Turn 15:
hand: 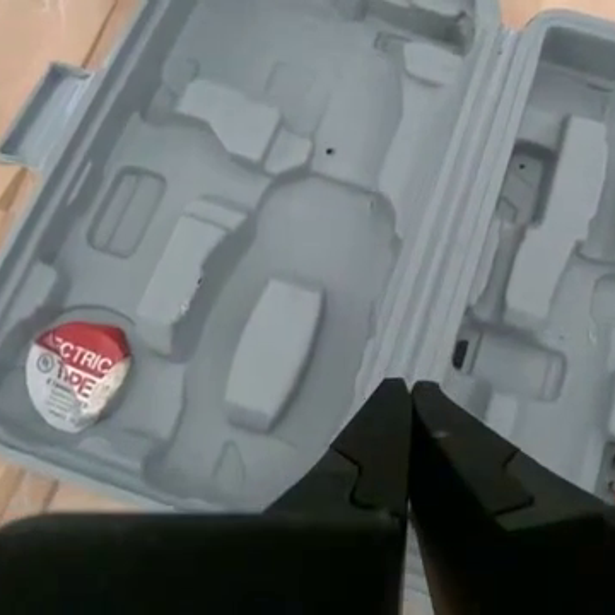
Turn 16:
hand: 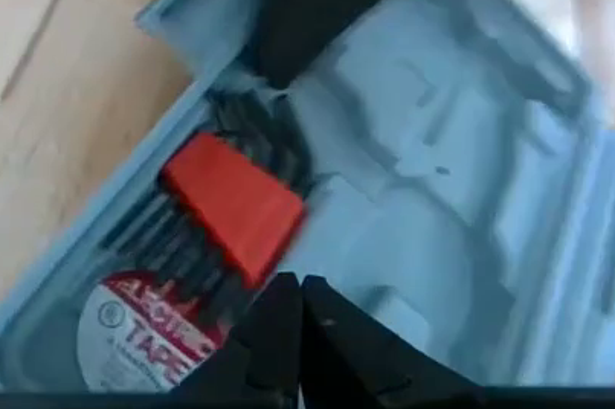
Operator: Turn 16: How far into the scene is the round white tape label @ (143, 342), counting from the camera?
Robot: Roughly 110mm.
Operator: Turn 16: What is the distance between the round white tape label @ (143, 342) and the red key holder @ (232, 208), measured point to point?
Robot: It comes to 37mm.
